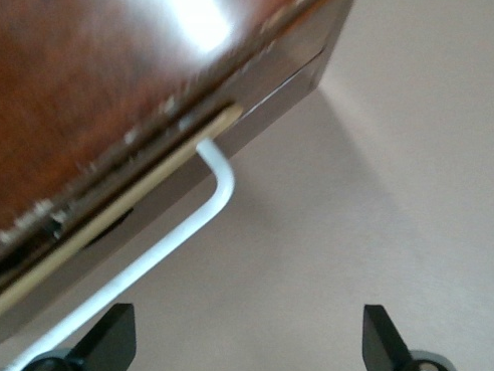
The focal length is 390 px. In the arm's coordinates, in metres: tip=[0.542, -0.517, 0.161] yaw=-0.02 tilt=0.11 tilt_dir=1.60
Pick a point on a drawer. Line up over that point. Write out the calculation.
Drawer: pixel (99, 224)
Where the gripper would land: (263, 255)
Offset right in the image ≈ -0.070 m
Offset up in the image ≈ 0.042 m
Image right, in the arm's axes = (cos(yaw), sin(yaw)) = (cos(-0.02), sin(-0.02)) = (1.000, -0.020)
Image up, in the arm's axes = (-sin(yaw), cos(yaw)) = (0.020, 1.000)
Move = offset right × image right + offset up × image up = -0.070 × (1.000, -0.020) + 0.042 × (0.020, 1.000) = (-0.069, 0.043) m
New position = tip + move = (0.542, -0.517) + (-0.069, 0.043) = (0.473, -0.474) m
Distance to move = √((-0.069)² + 0.043²) = 0.081 m
Already lined up (within 0.02 m)? 0.081 ≥ 0.02, so no
